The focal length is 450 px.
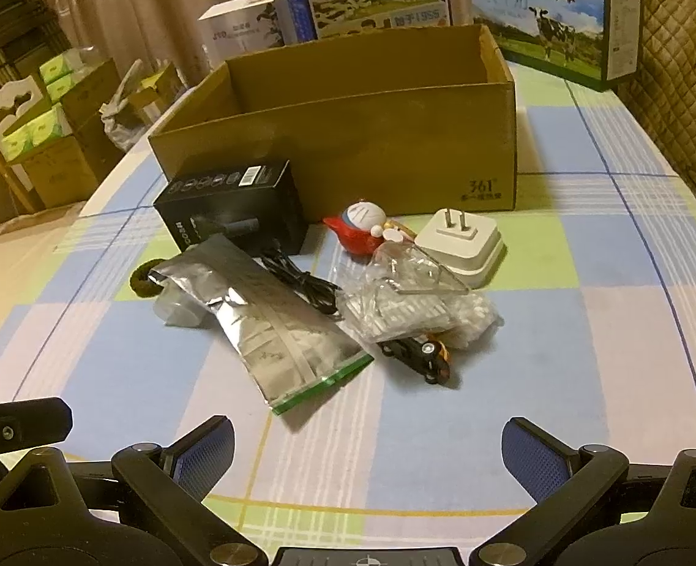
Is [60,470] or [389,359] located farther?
[389,359]

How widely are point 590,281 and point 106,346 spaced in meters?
0.43

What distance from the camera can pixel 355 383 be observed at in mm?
307

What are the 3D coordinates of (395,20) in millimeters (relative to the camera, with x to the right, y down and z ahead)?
(64, -384, 590)

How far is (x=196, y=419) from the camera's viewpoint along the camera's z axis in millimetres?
310

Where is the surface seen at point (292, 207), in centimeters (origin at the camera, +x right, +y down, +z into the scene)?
(-4.9, -6.7, 40.7)

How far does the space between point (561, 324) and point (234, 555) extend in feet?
0.99

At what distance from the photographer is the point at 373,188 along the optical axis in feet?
1.35

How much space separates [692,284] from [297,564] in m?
0.38

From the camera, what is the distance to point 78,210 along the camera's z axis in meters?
1.24

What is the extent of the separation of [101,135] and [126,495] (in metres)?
1.51

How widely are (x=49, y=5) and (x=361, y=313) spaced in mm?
2284

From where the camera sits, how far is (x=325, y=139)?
38.0 centimetres

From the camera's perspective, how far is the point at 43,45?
5.032 ft

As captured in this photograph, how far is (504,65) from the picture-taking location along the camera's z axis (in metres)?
0.35

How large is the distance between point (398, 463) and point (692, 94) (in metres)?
0.88

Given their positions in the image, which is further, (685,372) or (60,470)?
(685,372)

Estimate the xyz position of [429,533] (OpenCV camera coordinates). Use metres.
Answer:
(0.044, 0.137, 0.223)

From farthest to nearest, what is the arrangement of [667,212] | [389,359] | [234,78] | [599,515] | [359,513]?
1. [234,78]
2. [667,212]
3. [389,359]
4. [359,513]
5. [599,515]

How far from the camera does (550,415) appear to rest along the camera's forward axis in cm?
25.8

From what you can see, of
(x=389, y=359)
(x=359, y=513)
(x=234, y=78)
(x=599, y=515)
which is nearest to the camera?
(x=599, y=515)

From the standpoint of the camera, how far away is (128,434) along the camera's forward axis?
1.019 feet

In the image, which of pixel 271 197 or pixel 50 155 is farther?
pixel 50 155
